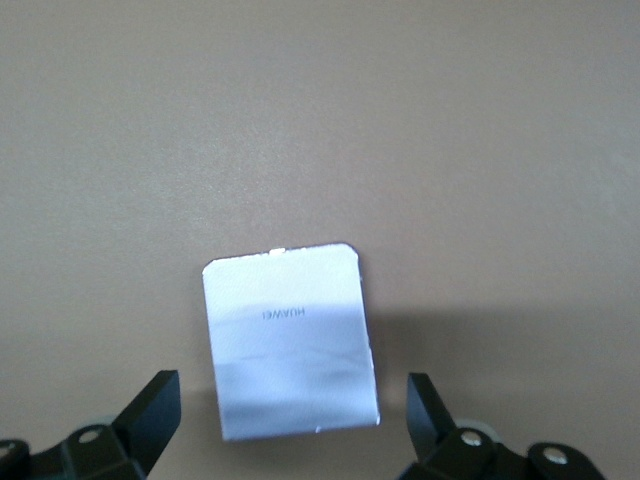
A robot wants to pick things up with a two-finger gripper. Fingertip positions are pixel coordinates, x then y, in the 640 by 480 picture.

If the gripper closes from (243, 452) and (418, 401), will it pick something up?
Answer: No

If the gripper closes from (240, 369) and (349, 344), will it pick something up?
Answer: No

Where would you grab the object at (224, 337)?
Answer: [[201, 348], [382, 323]]

